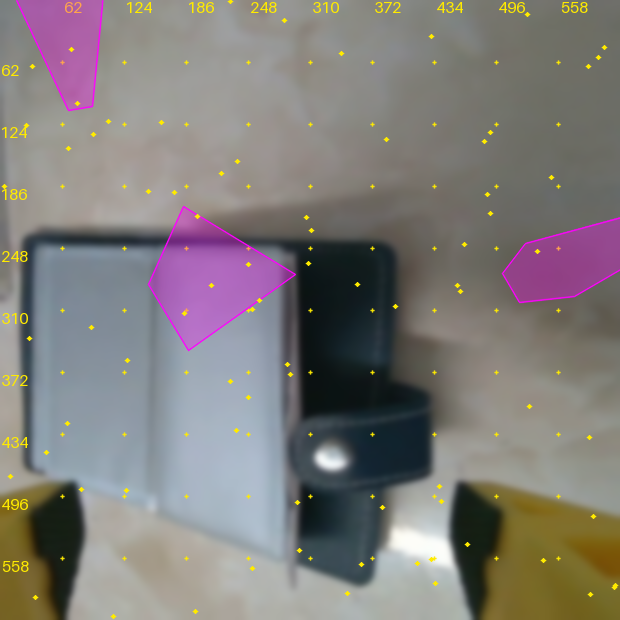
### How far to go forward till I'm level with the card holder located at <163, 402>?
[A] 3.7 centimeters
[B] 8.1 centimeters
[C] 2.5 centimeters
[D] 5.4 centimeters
[B]

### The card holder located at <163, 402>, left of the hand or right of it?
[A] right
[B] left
[B]

